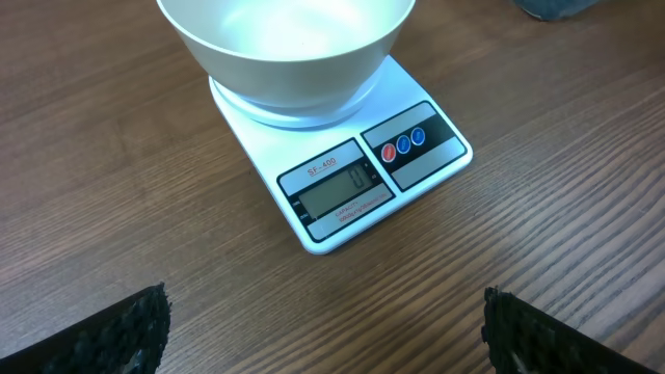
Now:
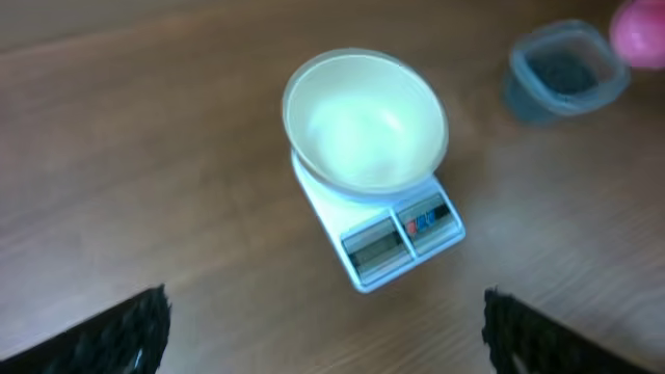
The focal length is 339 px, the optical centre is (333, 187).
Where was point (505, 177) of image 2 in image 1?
[521, 84]
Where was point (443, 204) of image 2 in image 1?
[434, 114]
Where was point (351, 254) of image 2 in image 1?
[293, 195]
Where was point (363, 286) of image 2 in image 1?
[317, 243]
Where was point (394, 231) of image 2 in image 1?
[360, 158]
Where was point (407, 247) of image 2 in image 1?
[383, 180]
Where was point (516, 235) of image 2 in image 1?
[551, 157]
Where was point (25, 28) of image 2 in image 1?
out of view
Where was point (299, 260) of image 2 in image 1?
[218, 216]
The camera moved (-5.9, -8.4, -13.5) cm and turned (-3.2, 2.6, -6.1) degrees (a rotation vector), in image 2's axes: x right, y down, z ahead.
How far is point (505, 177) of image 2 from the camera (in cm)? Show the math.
In image 1: (521, 84)
Lens distortion: small
Corrected for the turn = (521, 84) rotated by (3.2, -2.6, 6.1) degrees = (515, 86)
Shift in y = 86 - 177 = -91 px
Pixels from centre = 86 - 187 = -101 px
Depth = (focal length · move down - pixels from centre · move ahead) / shift = (339 · (-8.4) - (-101) · (-13.5)) / (-91) = (-2847.6 - 1363.5) / (-91) = -4211.1 / (-91) = 46.3 cm
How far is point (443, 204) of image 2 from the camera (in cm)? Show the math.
In image 1: (434, 114)
Lens distortion: small
Corrected for the turn = (434, 114) rotated by (3.2, -2.6, 6.1) degrees = (427, 105)
Shift in y = 105 - 204 = -99 px
Pixels from centre = 105 - 187 = -82 px
Depth = (focal length · move down - pixels from centre · move ahead) / shift = (339 · (-8.4) - (-82) · (-13.5)) / (-99) = (-2847.6 - 1107) / (-99) = -3954.6 / (-99) = 39.9 cm
